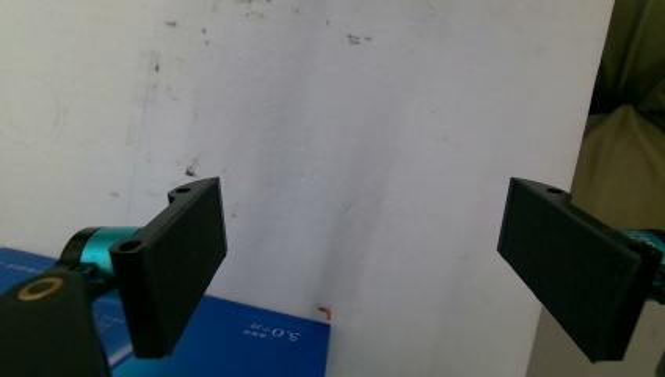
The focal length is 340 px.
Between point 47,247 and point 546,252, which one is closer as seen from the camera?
point 546,252

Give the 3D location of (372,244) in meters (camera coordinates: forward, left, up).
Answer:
(0.237, -0.028, -0.039)

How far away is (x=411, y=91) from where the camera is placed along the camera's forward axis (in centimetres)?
22.9

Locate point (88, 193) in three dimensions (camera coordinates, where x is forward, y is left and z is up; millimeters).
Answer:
(244, 176, -4)

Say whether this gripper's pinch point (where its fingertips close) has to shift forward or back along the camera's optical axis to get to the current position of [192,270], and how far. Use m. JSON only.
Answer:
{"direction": "back", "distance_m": 0.029}

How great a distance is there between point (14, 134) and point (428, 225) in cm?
30.2

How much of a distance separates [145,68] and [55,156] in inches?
3.61

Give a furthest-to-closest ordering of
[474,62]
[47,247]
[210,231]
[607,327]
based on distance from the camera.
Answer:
[47,247] → [474,62] → [210,231] → [607,327]

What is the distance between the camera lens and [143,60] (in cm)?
23.6

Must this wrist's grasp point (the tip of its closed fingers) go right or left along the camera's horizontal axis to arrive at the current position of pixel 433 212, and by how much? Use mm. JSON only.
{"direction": "right", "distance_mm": 60}

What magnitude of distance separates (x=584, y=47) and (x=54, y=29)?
1.188 feet

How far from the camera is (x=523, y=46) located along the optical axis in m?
0.224

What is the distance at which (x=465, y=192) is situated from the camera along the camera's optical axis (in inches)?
9.15

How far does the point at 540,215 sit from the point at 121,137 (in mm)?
258

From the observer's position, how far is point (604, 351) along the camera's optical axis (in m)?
0.070

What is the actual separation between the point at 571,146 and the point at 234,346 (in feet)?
0.817

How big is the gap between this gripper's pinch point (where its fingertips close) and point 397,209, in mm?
127

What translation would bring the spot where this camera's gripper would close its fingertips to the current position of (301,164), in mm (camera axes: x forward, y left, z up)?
(122, 31, 24)

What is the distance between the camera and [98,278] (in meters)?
0.070

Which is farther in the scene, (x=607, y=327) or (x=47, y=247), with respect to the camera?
(x=47, y=247)

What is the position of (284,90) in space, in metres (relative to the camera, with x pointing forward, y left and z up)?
(0.233, 0.033, 0.067)

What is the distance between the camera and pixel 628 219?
0.341 metres

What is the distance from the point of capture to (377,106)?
231 millimetres

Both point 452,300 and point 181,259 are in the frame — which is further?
point 452,300

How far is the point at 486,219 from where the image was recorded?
0.764 ft

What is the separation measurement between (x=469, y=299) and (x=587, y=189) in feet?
0.697

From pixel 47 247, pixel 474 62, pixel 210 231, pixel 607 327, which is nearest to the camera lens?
pixel 607 327
